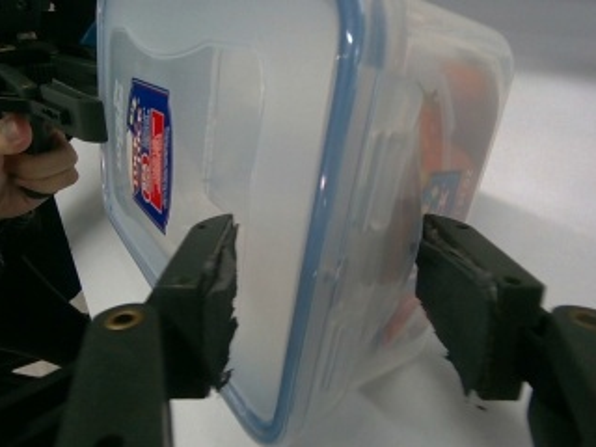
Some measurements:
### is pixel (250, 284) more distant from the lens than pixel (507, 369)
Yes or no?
yes

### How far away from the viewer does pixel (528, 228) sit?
approximately 15 cm

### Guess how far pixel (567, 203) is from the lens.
approximately 15 cm

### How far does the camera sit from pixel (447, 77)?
approximately 9 cm

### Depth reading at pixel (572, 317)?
approximately 7 cm

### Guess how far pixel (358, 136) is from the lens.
approximately 8 cm

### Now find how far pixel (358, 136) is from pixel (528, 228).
approximately 11 cm

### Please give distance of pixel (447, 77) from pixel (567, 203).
approximately 9 cm

